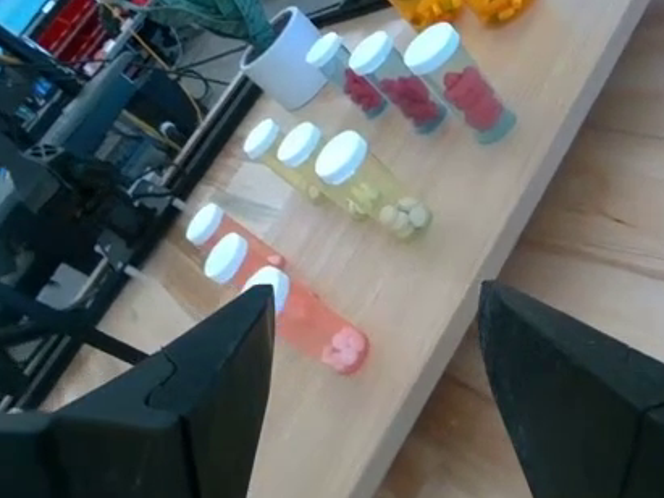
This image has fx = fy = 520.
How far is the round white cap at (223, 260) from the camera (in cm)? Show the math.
Actual size ≈ 2.6 cm
Edges: (211, 280), (240, 236)
Apparent size = sqrt((240 - 211)^2 + (280 - 236)^2) = 53 px
Depth = focal length * actual size / apparent size = 520 * 2.6 / 53 = 25.5 cm
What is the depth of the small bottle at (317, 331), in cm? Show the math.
Actual size ≈ 6.8 cm
Edges: (250, 277), (359, 366)
Apparent size = sqrt((359 - 250)^2 + (366 - 277)^2) = 141 px
Depth = focal length * actual size / apparent size = 520 * 6.8 / 141 = 25.1 cm
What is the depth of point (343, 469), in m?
0.223
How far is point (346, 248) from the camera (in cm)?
32.1
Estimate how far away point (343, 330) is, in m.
0.250
